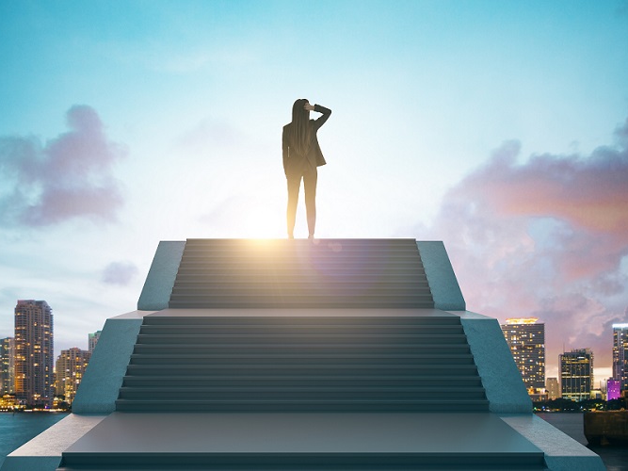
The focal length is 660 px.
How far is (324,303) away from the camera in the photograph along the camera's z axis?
1240 cm

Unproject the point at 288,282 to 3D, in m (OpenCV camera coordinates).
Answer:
(-0.51, 0.93, 13.07)

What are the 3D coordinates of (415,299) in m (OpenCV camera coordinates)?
(1.94, 1.21, 12.62)

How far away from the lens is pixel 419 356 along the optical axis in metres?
9.59

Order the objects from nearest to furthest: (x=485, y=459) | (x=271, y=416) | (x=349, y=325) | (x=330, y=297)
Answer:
(x=485, y=459) → (x=271, y=416) → (x=349, y=325) → (x=330, y=297)

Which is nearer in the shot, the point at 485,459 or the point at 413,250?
the point at 485,459

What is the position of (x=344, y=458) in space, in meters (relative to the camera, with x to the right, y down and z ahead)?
(0.30, 2.23, 6.60)

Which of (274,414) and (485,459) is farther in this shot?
(274,414)

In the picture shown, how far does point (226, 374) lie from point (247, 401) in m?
0.64

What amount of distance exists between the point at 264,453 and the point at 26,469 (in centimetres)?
240

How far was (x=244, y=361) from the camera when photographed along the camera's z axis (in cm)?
945

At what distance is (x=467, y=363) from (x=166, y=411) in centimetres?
429

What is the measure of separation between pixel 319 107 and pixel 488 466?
10241 mm

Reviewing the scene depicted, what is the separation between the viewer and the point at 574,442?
7.29 metres

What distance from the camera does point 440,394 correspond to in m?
9.02

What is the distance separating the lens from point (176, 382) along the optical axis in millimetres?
9093

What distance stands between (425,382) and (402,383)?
31cm

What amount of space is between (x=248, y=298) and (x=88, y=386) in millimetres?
4035

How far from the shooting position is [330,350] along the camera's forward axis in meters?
9.68

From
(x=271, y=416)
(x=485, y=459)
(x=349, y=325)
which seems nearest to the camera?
(x=485, y=459)

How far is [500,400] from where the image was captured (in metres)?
8.90

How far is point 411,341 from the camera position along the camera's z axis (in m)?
9.96

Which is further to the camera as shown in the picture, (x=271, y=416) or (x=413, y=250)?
(x=413, y=250)
